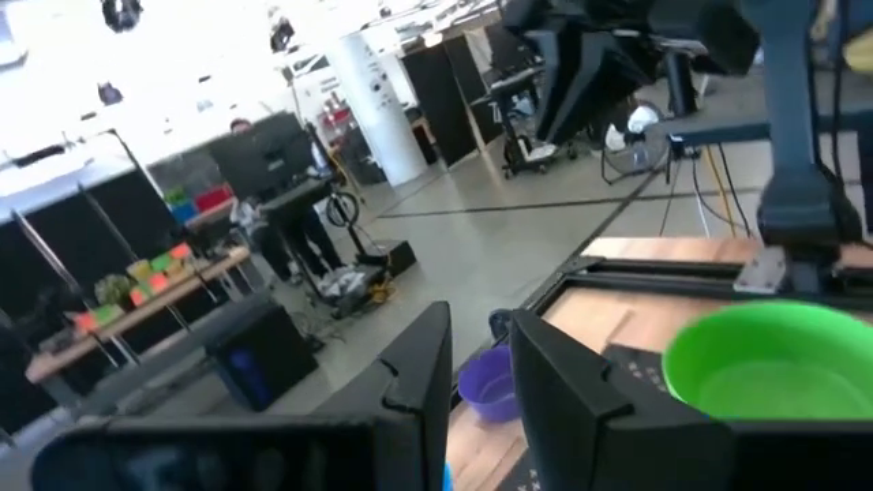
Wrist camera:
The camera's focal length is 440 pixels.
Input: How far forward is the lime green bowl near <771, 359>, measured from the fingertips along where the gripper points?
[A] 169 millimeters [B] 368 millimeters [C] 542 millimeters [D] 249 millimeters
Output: [A] 169 millimeters
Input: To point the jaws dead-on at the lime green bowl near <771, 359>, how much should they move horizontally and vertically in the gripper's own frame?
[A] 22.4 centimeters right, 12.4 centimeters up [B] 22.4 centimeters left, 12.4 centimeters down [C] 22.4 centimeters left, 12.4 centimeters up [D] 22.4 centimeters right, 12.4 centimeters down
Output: [D] 22.4 centimeters right, 12.4 centimeters down
